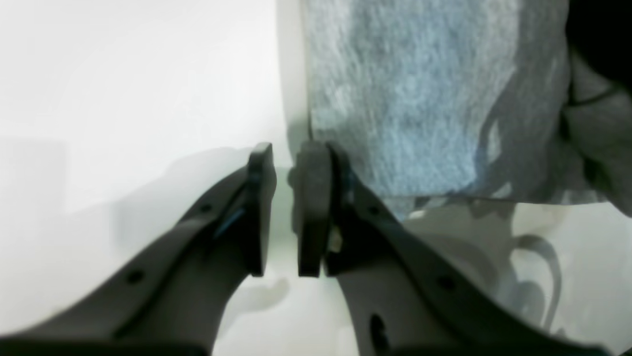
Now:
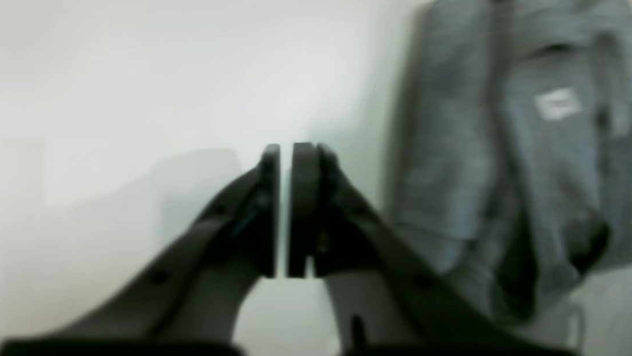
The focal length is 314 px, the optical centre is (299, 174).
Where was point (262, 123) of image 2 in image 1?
[109, 95]
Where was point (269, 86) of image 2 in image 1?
[108, 43]
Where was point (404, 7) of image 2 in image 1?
out of view
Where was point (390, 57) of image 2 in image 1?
out of view
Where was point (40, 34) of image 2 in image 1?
out of view
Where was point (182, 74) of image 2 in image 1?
out of view
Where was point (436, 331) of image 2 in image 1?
on the gripper
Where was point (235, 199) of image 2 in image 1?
on the gripper
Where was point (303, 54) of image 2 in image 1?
out of view
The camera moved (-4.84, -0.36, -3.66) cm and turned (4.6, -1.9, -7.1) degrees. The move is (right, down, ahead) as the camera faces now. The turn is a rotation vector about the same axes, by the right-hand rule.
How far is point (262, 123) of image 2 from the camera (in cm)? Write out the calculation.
In image 1: (109, 95)
Lens distortion: small
Without the rotation = (109, 95) rotated by (-4.6, 1.9, 7.1) degrees = (136, 101)
Disparity in x = 136 − 262 = -126 px
Pixels from centre = 136 − 299 = -163 px
Depth = (focal length × move right − pixels from centre × move ahead) / disparity = (314 × (-4.84) − (-163) × (-3.66)) / (-126) = (-1519.76 − 596.58) / (-126) = -2116.34 / (-126) = 16.8 cm
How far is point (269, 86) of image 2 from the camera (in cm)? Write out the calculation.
In image 1: (108, 43)
Lens distortion: small
Without the rotation = (108, 43) rotated by (-4.6, 1.9, 7.1) degrees = (143, 53)
Disparity in x = 143 − 269 = -126 px
Pixels from centre = 143 − 299 = -156 px
Depth = (focal length × move right − pixels from centre × move ahead) / disparity = (314 × (-4.84) − (-156) × (-3.66)) / (-126) = (-1519.76 − 570.96) / (-126) = -2090.72 / (-126) = 16.6 cm
